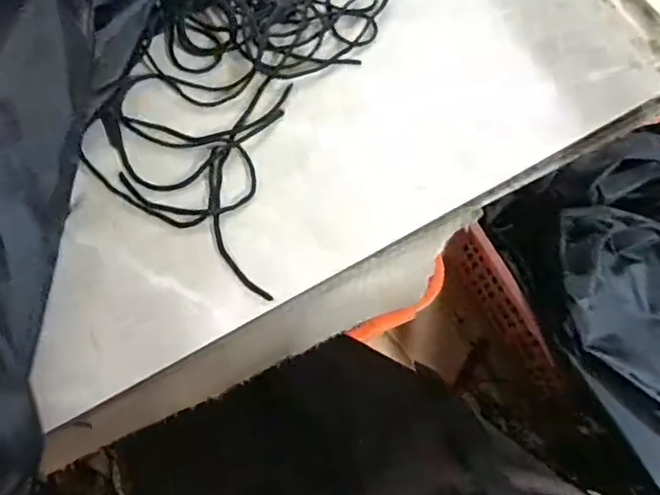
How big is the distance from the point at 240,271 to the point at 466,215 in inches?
7.12

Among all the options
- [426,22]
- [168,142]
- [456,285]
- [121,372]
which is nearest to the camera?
[121,372]

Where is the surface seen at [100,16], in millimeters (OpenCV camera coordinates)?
(-174, -174, 401)

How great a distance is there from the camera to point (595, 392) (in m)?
0.778

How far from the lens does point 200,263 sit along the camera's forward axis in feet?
1.341

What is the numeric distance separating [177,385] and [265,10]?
0.323 meters

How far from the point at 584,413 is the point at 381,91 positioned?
0.575 meters

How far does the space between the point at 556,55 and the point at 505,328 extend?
24.16 inches

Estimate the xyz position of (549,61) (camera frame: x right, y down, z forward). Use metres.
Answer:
(0.182, -0.157, 0.471)

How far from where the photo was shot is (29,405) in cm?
35.0

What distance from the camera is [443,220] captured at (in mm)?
439

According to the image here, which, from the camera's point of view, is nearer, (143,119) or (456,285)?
(143,119)

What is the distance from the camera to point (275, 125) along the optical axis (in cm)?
44.1

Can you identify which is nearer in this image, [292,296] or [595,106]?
[292,296]

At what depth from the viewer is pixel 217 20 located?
1.528 ft

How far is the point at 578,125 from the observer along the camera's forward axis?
45.8 centimetres

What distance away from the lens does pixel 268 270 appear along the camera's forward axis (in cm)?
41.2

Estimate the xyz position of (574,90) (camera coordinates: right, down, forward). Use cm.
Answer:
(20.0, -13.0, 46.7)

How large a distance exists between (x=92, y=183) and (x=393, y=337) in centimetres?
77.8

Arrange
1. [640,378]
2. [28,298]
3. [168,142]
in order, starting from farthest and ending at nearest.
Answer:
[640,378]
[168,142]
[28,298]

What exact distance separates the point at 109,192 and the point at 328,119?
179mm

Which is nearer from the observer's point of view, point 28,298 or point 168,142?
point 28,298

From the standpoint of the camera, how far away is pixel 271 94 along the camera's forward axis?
1.475 ft
